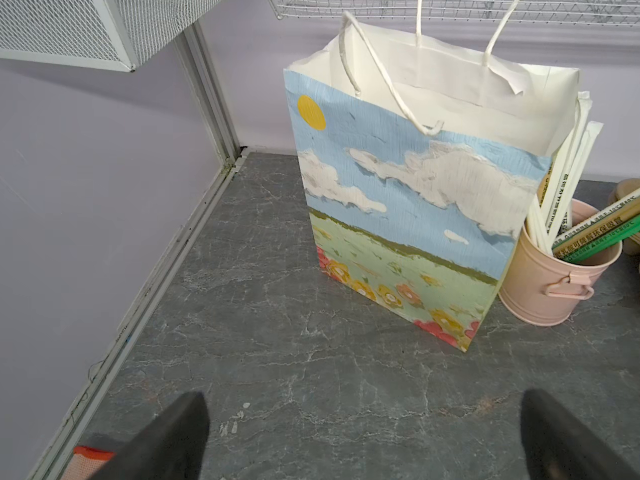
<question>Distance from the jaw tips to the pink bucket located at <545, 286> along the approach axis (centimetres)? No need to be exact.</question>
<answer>23 centimetres</answer>
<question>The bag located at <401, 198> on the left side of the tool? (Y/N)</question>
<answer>N</answer>
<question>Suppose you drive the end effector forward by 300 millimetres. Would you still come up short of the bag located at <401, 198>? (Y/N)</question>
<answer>N</answer>
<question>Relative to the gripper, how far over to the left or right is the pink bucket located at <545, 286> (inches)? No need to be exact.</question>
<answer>8 inches to the right</answer>
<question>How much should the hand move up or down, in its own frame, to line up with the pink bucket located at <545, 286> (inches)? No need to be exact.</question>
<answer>5 inches down</answer>
